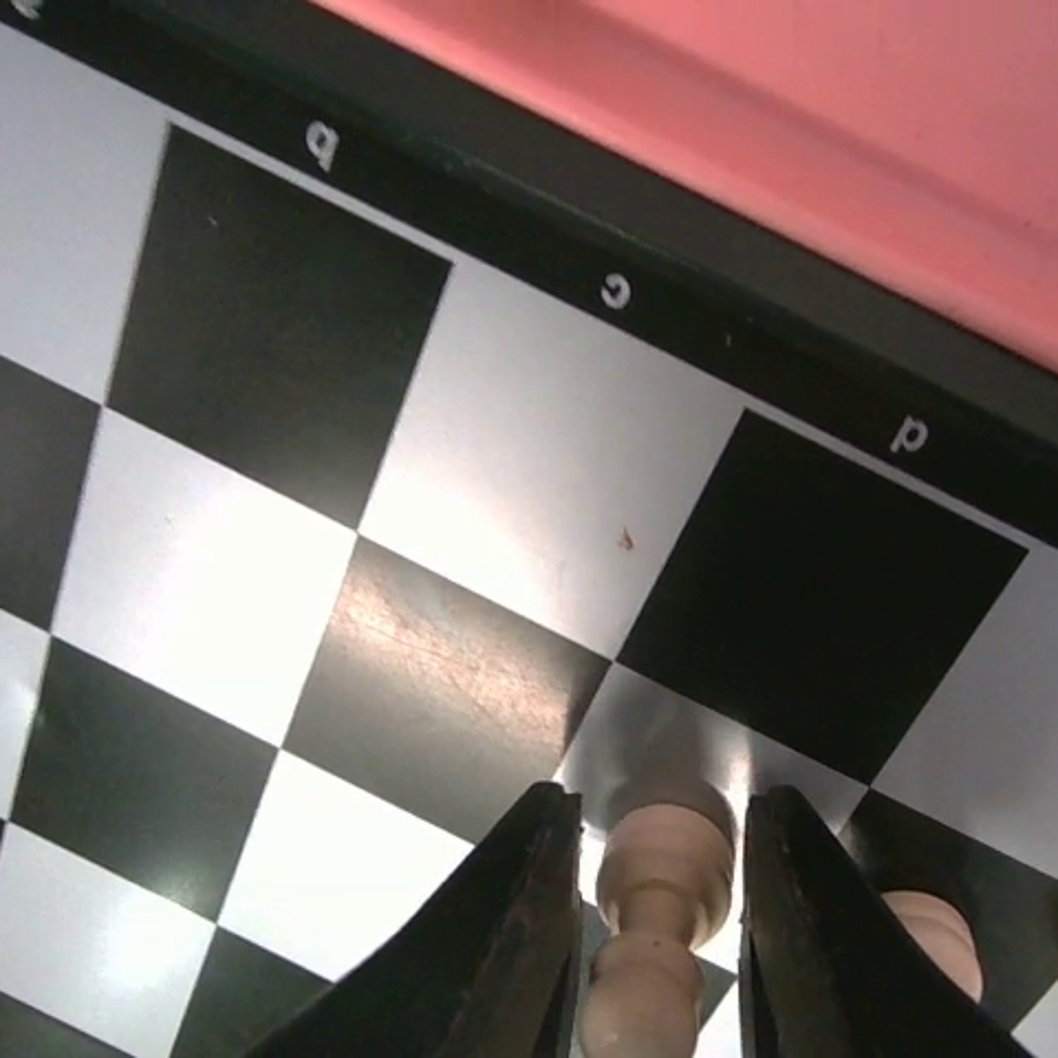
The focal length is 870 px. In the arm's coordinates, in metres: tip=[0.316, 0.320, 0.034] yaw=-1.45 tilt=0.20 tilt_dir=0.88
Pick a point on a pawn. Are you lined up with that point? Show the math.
Pawn: pixel (666, 869)
Going straight down, the gripper lands at: (669, 833)
Error right in the picture ≈ 0.000 m
Error up in the picture ≈ -0.001 m
Picture right, in the arm's axes = (cos(yaw), sin(yaw)) = (cos(-1.45), sin(-1.45)) = (0.121, -0.993)
Picture up, in the arm's axes = (-sin(yaw), cos(yaw)) = (0.993, 0.121)
Move = error right × picture right + error up × picture up = 0.000 × (0.121, -0.993) + (-0.001) × (0.993, 0.121) = (-0.001, 0.000) m
New position = tip + move = (0.316, 0.320) + (-0.001, 0.000) = (0.315, 0.320) m
Length of the move = √((-0.001)² + 0.000²) = 0.001 m
Lined up (within 0.02 m)? 0.001 < 0.02, so yes
